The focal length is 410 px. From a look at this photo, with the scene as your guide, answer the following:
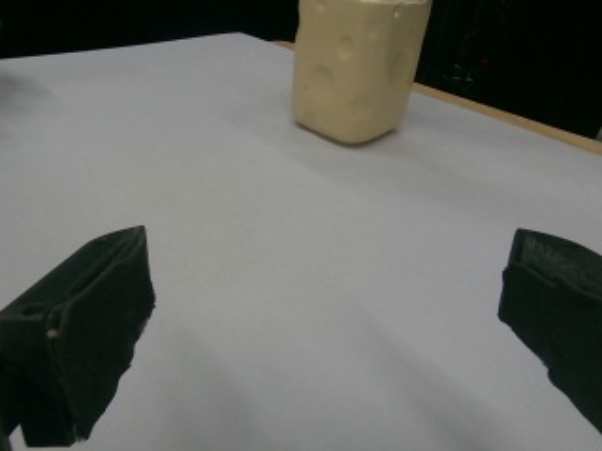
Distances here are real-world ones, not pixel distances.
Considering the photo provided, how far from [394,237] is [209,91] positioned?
279mm

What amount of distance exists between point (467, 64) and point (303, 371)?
2.014 metres

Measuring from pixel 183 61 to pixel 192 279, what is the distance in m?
0.392

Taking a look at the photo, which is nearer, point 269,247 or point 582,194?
point 269,247

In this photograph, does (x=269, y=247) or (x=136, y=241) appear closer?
(x=136, y=241)

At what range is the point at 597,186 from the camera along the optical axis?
1.061ft

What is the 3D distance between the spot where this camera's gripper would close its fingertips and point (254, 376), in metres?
0.079

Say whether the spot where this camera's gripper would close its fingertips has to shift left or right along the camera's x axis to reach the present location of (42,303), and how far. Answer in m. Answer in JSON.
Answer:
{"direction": "left", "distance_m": 0.043}

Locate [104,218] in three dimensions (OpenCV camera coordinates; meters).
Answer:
(-0.118, -0.004, 0.240)

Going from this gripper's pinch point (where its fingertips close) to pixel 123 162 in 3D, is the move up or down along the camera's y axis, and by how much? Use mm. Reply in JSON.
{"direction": "up", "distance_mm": 53}

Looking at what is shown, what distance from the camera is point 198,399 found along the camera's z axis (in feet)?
0.509

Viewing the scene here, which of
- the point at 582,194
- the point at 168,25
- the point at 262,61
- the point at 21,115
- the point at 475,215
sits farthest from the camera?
the point at 168,25

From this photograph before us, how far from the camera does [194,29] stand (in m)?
0.693

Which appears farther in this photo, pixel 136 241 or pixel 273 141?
pixel 273 141

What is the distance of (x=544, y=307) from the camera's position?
0.265 feet

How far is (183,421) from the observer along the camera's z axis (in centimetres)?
14.8

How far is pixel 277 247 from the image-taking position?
233 millimetres

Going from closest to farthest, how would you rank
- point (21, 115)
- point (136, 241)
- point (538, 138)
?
point (136, 241) < point (21, 115) < point (538, 138)

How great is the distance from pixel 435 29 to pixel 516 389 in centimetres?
203.6

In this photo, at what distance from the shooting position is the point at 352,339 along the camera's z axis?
18.5 centimetres

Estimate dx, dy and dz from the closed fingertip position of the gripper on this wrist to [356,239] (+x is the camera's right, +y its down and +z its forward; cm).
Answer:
(2.9, 0.2, 13.2)

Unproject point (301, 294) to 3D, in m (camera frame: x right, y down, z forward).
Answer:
(0.000, 0.034, 0.205)

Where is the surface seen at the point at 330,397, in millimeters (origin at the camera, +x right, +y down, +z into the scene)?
(11, 68, 161)

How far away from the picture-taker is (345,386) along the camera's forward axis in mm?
165

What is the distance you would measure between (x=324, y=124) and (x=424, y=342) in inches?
8.32

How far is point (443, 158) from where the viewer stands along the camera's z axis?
1.125ft

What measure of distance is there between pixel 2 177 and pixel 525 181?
38.0 cm
